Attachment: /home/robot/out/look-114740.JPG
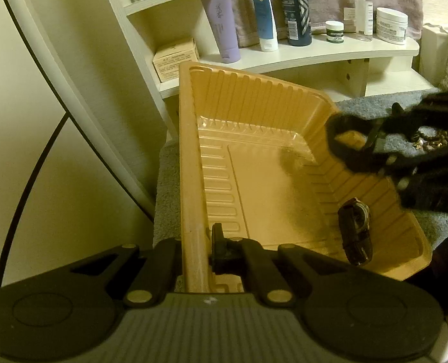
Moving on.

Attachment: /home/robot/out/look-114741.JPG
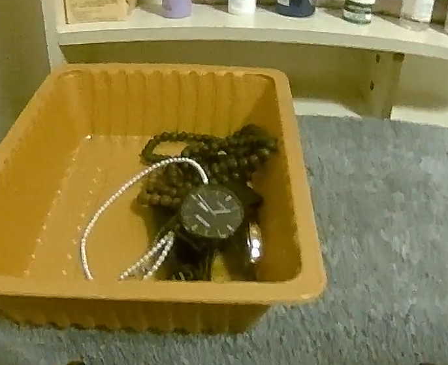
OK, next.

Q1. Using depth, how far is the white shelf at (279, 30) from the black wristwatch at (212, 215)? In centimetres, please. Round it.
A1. Approx. 21 centimeters

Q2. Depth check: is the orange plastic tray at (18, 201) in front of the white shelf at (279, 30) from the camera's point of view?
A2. Yes

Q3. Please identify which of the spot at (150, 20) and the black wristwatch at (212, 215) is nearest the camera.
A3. The black wristwatch at (212, 215)

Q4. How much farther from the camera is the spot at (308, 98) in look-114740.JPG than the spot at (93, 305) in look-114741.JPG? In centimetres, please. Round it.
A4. 5 centimeters

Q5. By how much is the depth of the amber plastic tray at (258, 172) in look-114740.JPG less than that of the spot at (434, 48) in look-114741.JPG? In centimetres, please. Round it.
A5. 18 centimeters

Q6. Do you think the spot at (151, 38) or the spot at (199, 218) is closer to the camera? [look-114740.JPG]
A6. The spot at (199, 218)

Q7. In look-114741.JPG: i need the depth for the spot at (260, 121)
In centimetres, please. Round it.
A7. Approx. 41 centimeters

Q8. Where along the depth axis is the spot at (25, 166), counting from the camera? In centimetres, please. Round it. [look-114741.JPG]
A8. Approx. 32 centimeters

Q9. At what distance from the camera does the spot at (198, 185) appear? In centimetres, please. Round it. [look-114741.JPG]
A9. Approx. 31 centimeters

